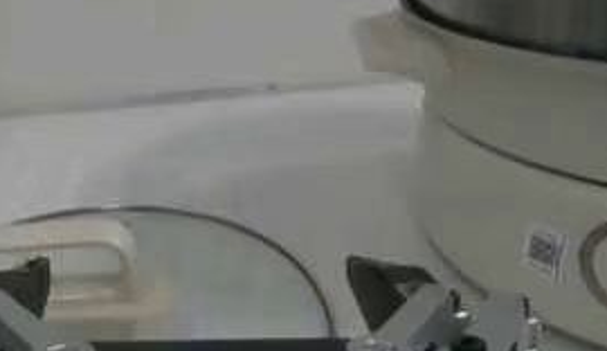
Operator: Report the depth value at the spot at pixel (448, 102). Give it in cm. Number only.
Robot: 39.7
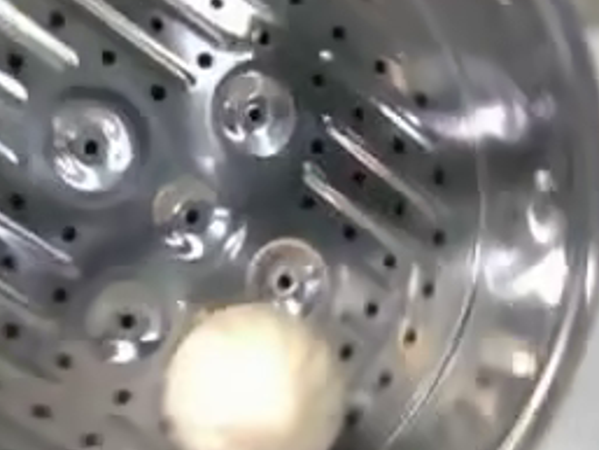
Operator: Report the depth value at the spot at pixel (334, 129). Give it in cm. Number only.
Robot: 35.7
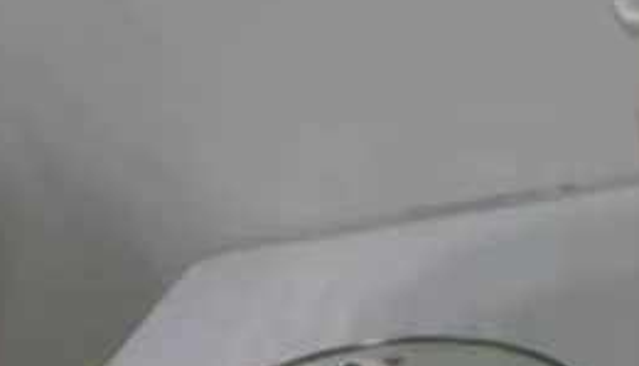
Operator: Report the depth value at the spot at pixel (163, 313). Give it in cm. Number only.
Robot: 66.3
